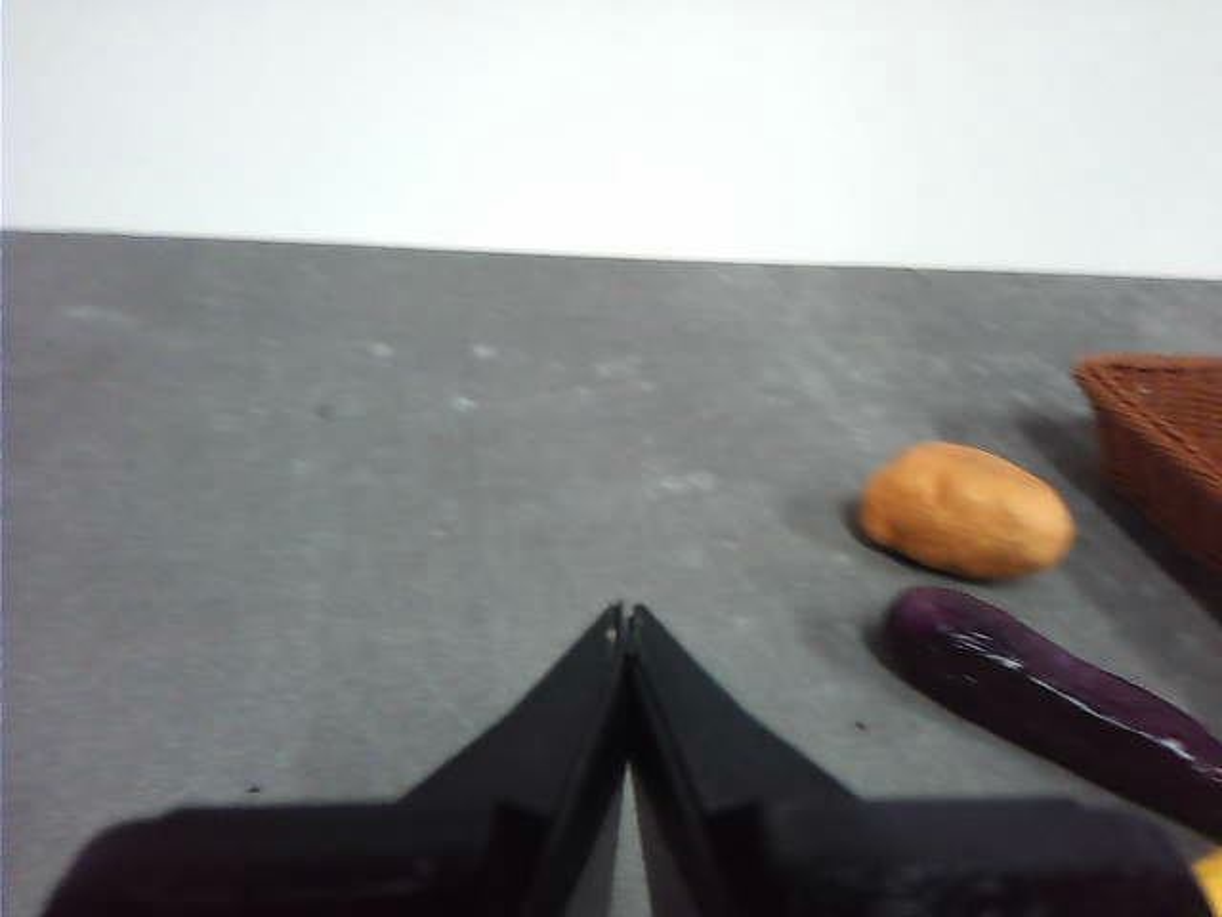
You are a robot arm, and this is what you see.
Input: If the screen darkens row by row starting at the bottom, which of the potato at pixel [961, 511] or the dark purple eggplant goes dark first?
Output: the dark purple eggplant
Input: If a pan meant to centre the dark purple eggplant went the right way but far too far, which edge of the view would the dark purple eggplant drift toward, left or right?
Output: left
